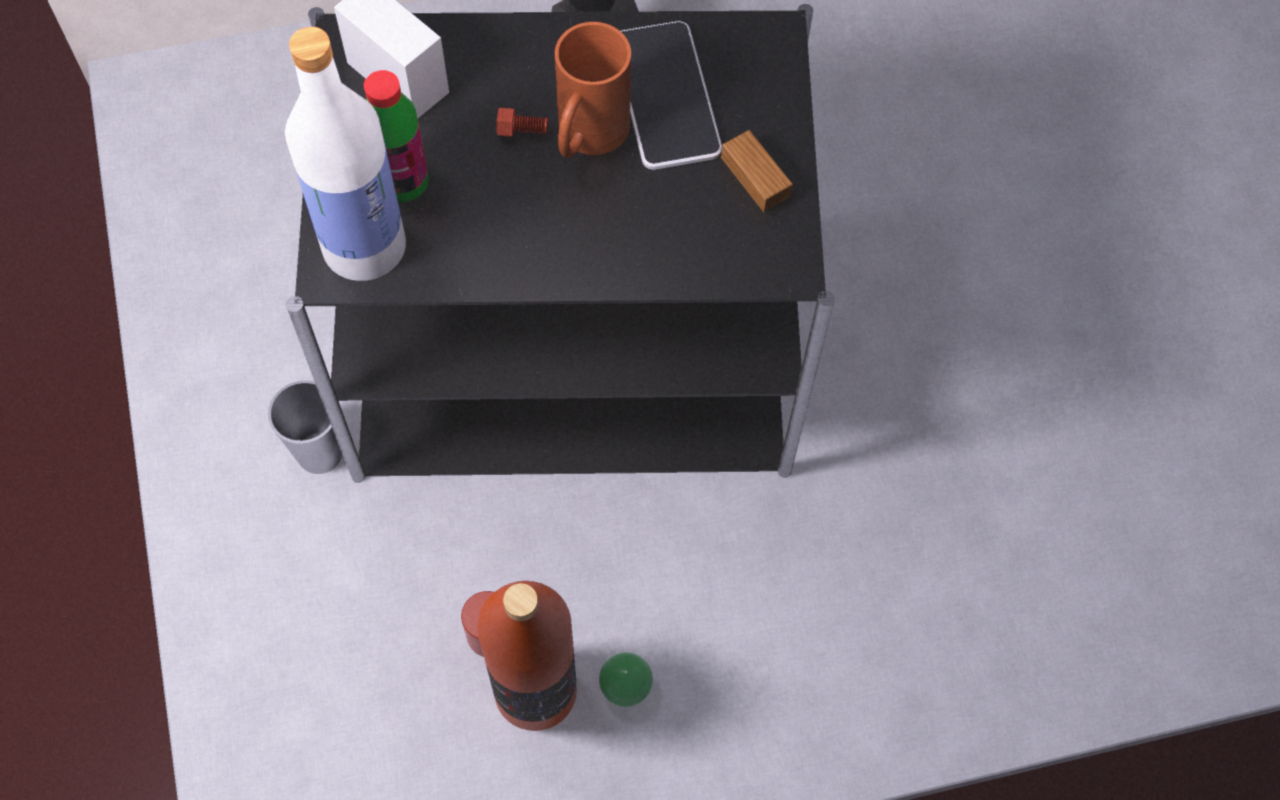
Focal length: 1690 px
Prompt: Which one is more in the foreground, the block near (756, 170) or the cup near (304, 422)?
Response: block

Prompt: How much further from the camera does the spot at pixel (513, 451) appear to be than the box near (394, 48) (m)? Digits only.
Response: 0.4

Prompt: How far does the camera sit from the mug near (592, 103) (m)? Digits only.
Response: 1.5

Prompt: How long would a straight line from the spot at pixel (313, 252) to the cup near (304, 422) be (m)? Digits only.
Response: 0.4

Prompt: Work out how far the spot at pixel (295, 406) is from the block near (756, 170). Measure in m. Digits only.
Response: 0.6

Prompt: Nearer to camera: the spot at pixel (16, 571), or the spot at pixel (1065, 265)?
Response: spot at pixel (1065, 265)

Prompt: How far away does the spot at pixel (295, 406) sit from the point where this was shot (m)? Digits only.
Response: 1.8

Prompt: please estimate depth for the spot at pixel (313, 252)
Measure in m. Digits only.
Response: 1.5

